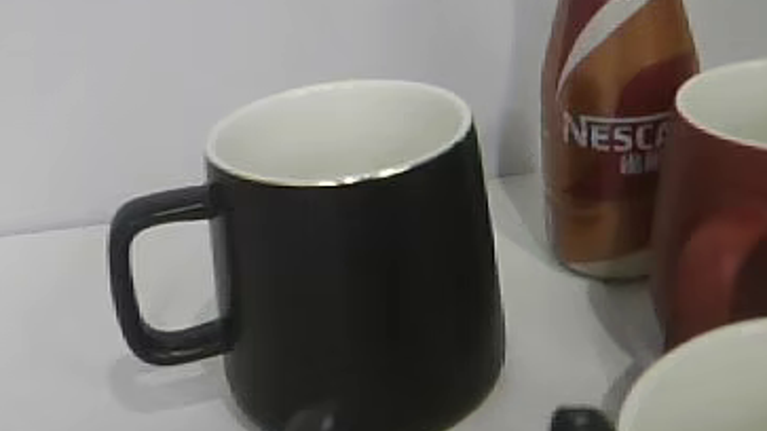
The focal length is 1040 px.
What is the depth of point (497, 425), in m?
0.310
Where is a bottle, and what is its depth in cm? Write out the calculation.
Position in the image: (620, 49)
Edge pixels: (549, 34), (694, 50)
Size in the image = √((694 − 549)² + (50 − 34)²) = 146 px
Physical size ≈ 5.0 cm
Distance from the camera = focal length × physical size / size in the image = 1040 × 5.0 / 146 = 35.6 cm
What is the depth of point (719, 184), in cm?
28.5
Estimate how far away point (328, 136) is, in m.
0.340
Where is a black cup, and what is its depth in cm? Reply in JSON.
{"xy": [343, 199], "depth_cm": 27.4}
